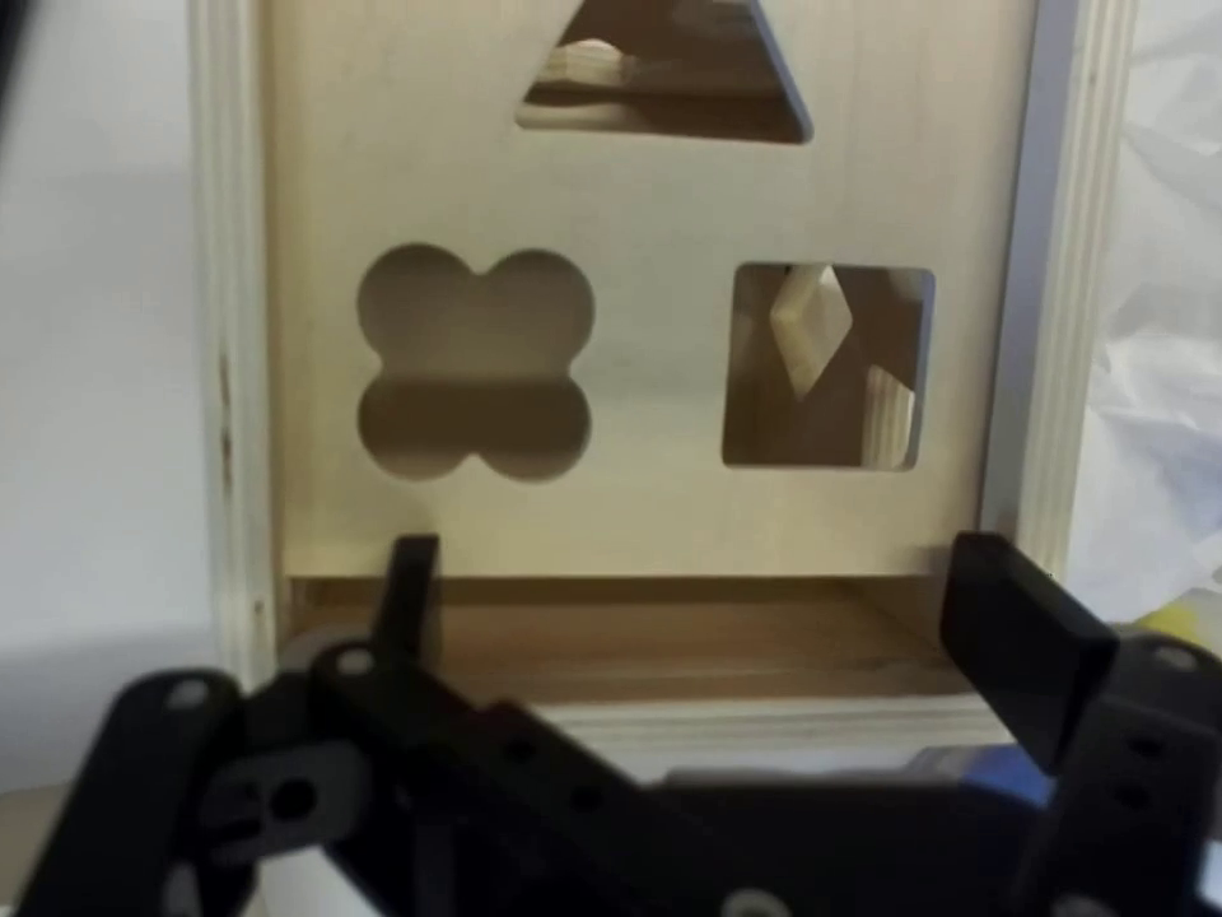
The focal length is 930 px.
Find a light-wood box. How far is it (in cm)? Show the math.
Location: (528, 218)
Edge pixels: (210, 375), (1086, 375)
Apparent size = 1086 − 210 = 876 px
Real size ≈ 14.0 cm
Distance from the camera = focal length × real size / apparent size = 930 × 14.0 / 876 = 14.9 cm
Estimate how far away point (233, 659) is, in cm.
14.6
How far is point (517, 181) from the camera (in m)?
0.144
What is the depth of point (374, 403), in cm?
15.5
